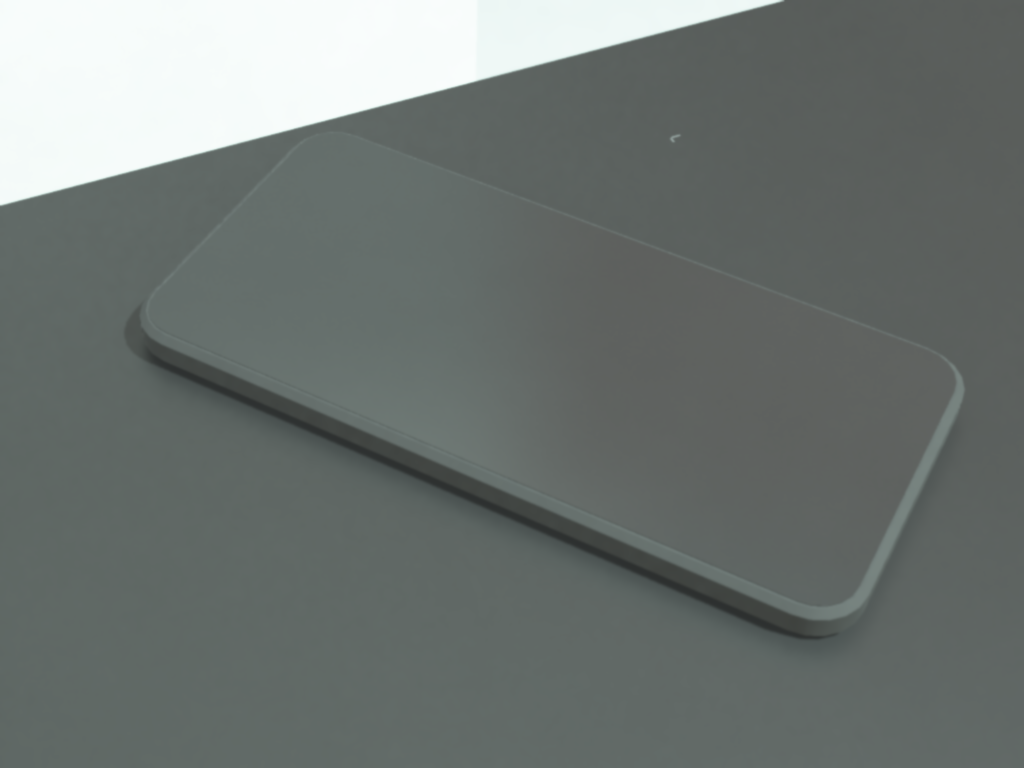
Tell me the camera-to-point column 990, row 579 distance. 33.7 cm
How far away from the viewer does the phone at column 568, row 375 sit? 35.9 cm
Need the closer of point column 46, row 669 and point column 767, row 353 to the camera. Point column 46, row 669
